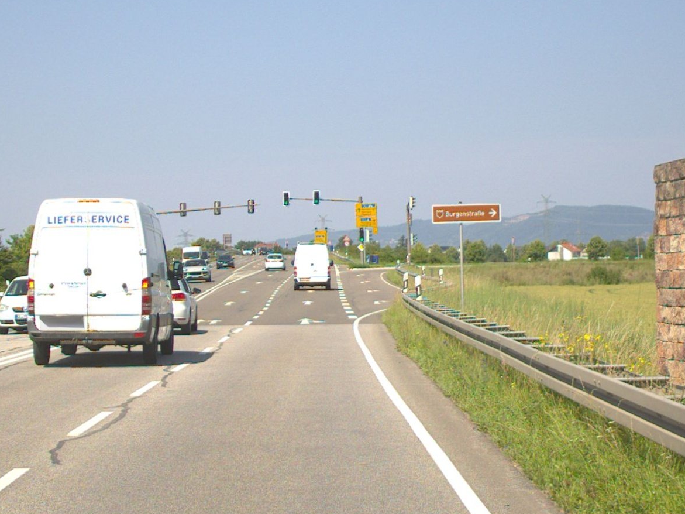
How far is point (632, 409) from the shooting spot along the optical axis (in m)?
13.6

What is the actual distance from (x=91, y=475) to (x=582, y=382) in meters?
4.22

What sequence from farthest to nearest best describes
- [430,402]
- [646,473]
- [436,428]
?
[430,402]
[436,428]
[646,473]

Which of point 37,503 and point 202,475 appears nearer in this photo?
point 37,503

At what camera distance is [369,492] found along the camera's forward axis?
1363 cm

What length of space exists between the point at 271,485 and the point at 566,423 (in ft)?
12.3

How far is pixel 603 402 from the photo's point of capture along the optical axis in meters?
14.1

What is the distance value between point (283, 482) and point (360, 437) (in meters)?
3.77

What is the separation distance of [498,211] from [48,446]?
27581 mm

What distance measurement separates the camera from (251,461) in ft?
51.9

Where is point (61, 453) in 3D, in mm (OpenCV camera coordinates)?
(-2294, 1600, 16337)

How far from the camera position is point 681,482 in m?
11.4

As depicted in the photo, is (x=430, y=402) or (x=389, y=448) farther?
(x=430, y=402)

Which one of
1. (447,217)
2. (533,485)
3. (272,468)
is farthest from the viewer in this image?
(447,217)

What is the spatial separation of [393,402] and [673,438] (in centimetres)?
1069

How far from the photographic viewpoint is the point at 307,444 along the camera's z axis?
678 inches

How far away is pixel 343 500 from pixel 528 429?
4.85m

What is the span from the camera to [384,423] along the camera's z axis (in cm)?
1956

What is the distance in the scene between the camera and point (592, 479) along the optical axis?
13.8 metres

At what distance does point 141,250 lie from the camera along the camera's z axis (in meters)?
30.4

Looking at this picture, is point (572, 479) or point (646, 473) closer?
point (646, 473)

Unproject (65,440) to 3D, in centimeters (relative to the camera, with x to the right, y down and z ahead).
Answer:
(-246, 162, 1775)

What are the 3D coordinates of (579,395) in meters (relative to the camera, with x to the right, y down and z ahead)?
(1.89, 1.10, 16.00)
